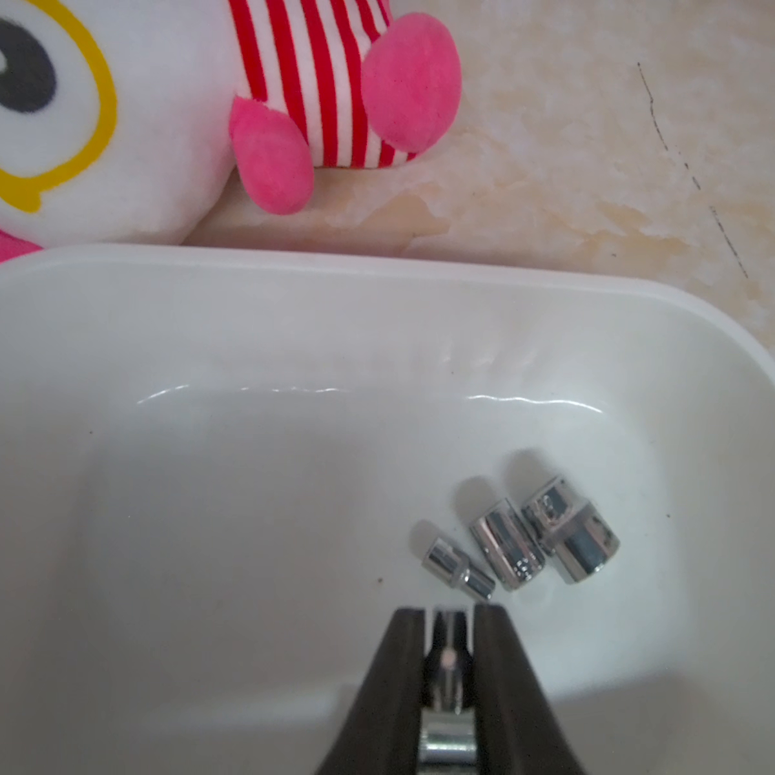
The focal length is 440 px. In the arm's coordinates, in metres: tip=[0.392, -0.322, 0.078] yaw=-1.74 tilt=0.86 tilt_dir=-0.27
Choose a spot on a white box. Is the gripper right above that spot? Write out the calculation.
White box: at (356, 266)
Where the gripper would land: (445, 629)
Gap right in the image ≈ -0.025 m
Gap up in the image ≈ 0.087 m
Image right, in the arm's axes = (cos(yaw), sin(yaw)) = (cos(-1.74), sin(-1.74)) = (-0.168, -0.986)
Image up, in the arm's axes = (-sin(yaw), cos(yaw)) = (0.986, -0.168)
Move = gap right × image right + gap up × image up = -0.025 × (-0.168, -0.986) + 0.087 × (0.986, -0.168) = (0.090, 0.010) m
Goal = tip + move = (0.392, -0.322) + (0.090, 0.010) = (0.482, -0.312) m
Distance to move = √(0.090² + 0.010²) = 0.091 m
Lined up (within 0.02 m)? 0.091 ≥ 0.02, so no
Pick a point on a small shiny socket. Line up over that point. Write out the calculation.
Small shiny socket: at (447, 661)
Where the gripper would land: (445, 629)
Gap right in the image ≈ -0.001 m
Gap up in the image ≈ -0.003 m
Image right, in the arm's axes = (cos(yaw), sin(yaw)) = (cos(-1.74), sin(-1.74)) = (-0.168, -0.986)
Image up, in the arm's axes = (-sin(yaw), cos(yaw)) = (0.986, -0.168)
Move = gap right × image right + gap up × image up = -0.001 × (-0.168, -0.986) + (-0.003) × (0.986, -0.168) = (-0.003, 0.001) m
Goal = tip + move = (0.392, -0.322) + (-0.003, 0.001) = (0.389, -0.321) m
Distance to move = √((-0.003)² + 0.001²) = 0.003 m
Lined up before moving (within 0.02 m)? 0.003 < 0.02, so yes
